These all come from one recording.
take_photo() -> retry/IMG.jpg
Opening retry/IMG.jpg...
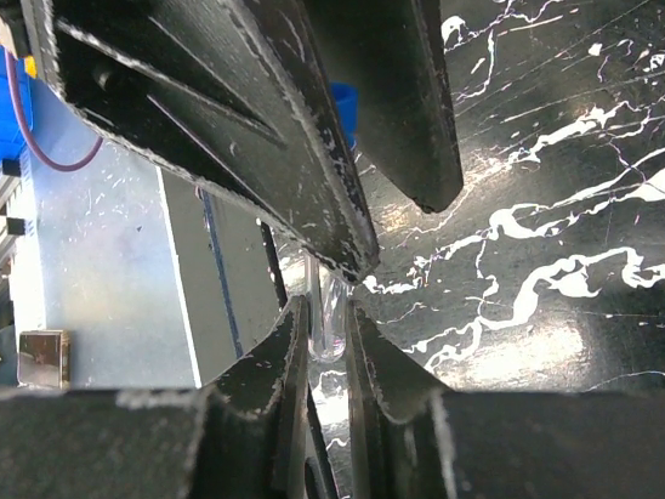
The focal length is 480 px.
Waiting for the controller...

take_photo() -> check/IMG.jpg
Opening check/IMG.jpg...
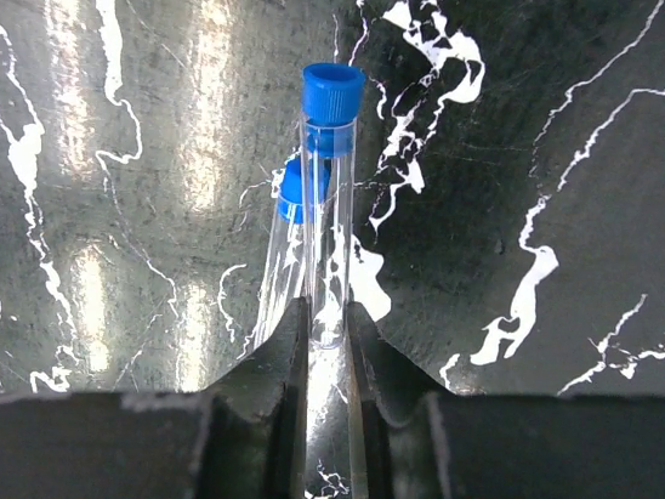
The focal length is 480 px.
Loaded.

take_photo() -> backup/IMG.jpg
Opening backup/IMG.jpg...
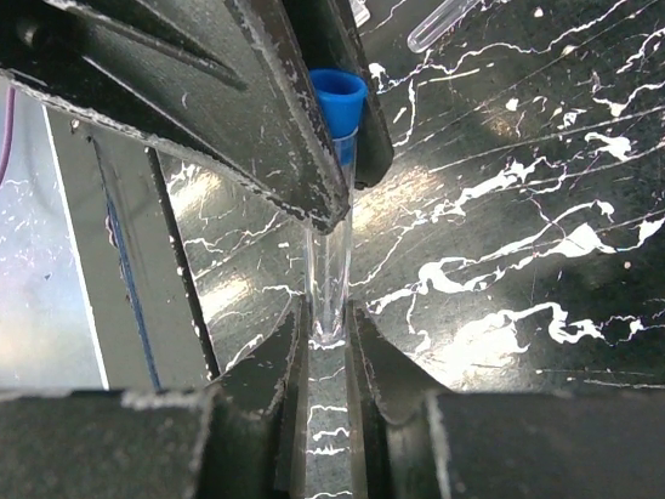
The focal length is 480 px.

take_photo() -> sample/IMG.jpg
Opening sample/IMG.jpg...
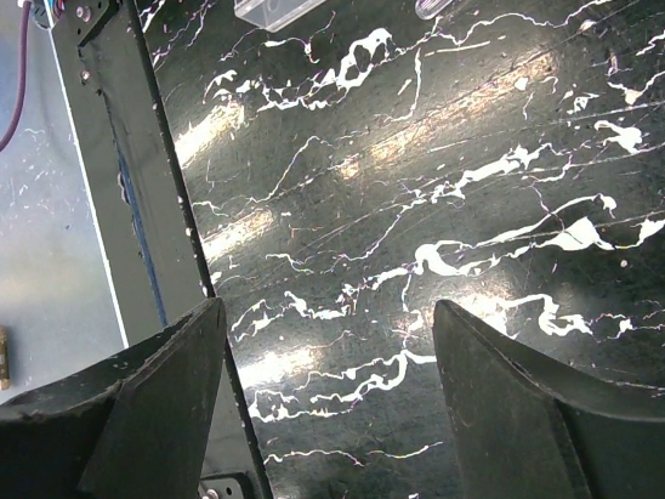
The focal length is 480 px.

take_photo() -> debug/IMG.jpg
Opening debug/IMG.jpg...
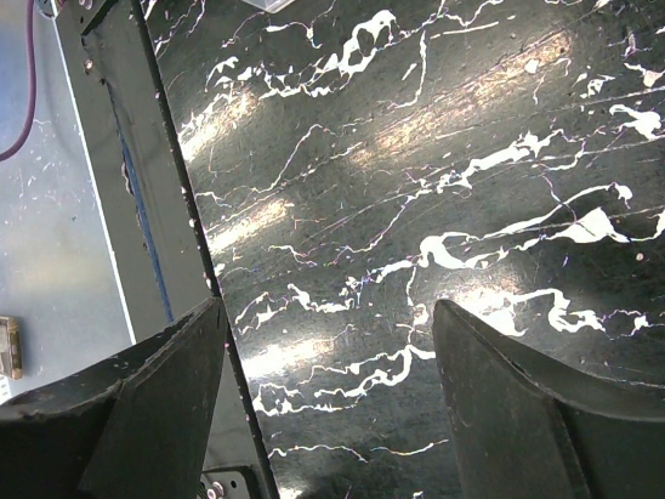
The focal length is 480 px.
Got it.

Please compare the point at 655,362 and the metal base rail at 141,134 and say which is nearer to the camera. the point at 655,362
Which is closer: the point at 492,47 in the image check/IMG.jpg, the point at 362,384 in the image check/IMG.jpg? the point at 362,384 in the image check/IMG.jpg
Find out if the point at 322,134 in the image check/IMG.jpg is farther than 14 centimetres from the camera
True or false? false
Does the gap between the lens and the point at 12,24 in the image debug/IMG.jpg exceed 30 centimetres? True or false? true
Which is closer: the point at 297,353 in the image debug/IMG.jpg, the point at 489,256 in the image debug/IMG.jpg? the point at 489,256 in the image debug/IMG.jpg
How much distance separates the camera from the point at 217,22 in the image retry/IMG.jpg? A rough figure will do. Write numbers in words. eight centimetres
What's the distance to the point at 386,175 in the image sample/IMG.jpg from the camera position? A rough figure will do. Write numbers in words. twenty-eight centimetres
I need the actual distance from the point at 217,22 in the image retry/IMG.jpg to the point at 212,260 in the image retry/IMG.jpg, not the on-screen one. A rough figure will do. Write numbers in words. thirty-seven centimetres
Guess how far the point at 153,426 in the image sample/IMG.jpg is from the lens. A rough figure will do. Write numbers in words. nine centimetres
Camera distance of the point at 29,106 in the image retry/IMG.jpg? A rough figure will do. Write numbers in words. seventy-five centimetres
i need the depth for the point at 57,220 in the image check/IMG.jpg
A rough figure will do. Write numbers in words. eighteen centimetres
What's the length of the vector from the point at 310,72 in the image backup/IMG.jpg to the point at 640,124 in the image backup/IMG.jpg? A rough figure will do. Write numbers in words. nineteen centimetres
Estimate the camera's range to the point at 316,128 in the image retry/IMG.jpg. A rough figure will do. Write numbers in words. nine centimetres
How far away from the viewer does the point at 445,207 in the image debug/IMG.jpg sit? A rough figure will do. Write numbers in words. twenty-five centimetres
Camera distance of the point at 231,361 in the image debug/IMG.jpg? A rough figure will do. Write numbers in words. thirty-six centimetres
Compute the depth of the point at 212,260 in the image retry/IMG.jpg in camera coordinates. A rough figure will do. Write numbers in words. forty-four centimetres
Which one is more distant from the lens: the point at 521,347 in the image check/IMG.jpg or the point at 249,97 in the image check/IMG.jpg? the point at 521,347 in the image check/IMG.jpg
